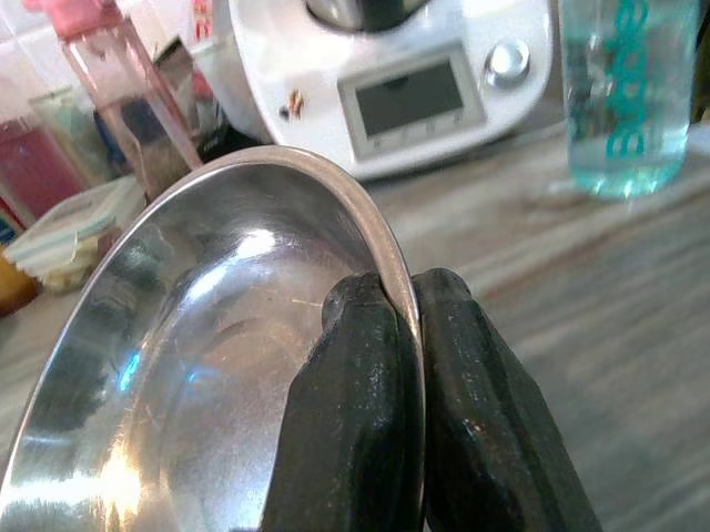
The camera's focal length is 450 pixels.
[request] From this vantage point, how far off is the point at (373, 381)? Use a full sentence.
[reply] The point at (373, 381) appears at a camera distance of 0.062 metres.
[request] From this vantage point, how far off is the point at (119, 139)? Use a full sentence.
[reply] The point at (119, 139) appears at a camera distance of 0.465 metres.
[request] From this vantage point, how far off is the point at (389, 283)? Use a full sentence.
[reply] The point at (389, 283) appears at a camera distance of 0.084 metres.
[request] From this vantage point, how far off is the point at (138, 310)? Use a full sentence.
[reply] The point at (138, 310) appears at a camera distance of 0.179 metres.
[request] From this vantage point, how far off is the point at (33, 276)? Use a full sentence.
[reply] The point at (33, 276) appears at a camera distance of 0.407 metres.
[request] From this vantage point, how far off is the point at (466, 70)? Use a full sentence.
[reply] The point at (466, 70) appears at a camera distance of 0.370 metres.
